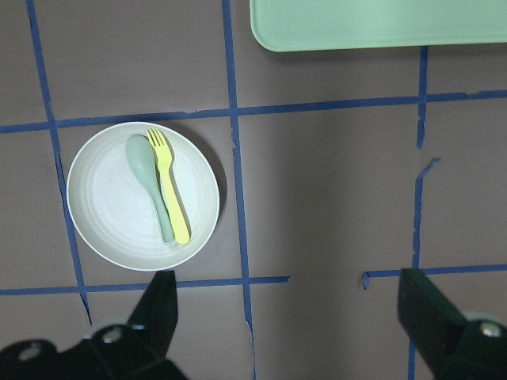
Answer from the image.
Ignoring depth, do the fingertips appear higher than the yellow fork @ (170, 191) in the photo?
No

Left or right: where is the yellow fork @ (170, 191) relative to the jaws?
Left

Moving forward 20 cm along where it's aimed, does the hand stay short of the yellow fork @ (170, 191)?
Yes

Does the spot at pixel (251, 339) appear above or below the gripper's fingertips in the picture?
Below

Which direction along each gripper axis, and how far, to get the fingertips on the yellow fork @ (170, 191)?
13.8 cm left, 3.3 cm down, 33.0 cm forward

